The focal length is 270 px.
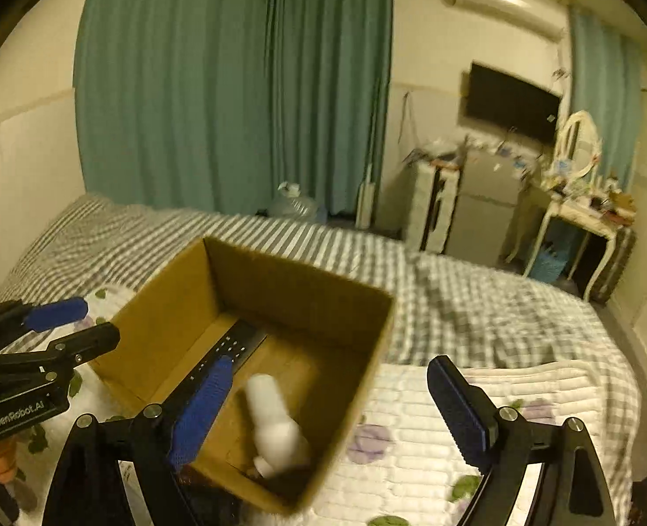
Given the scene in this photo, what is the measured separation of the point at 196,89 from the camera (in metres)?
1.146

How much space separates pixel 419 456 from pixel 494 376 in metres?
0.123

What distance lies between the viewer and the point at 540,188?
1.340m

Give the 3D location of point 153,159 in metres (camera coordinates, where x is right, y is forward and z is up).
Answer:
(-0.829, 1.069, 0.519)

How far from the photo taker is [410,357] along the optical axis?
0.953 feet

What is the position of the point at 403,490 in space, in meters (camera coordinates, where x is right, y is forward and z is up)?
(0.071, 0.170, -0.202)

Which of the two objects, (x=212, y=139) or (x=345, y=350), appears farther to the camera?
(x=212, y=139)

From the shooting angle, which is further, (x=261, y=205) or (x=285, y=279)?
(x=261, y=205)

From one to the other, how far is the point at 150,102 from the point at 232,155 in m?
0.766

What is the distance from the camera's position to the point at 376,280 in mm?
381

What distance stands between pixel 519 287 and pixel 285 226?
1.463 ft

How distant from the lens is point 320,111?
188.9 cm

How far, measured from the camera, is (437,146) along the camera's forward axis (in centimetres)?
146.0

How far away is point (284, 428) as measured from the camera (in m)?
0.192

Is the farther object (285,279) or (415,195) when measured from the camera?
(415,195)

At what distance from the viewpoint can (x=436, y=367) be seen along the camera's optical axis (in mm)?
94

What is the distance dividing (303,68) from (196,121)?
1.045 m
